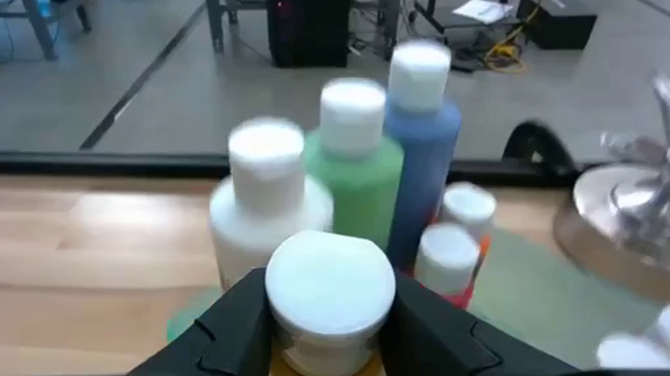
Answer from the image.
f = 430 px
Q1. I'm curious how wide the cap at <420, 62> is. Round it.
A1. Best guess: 3 cm.

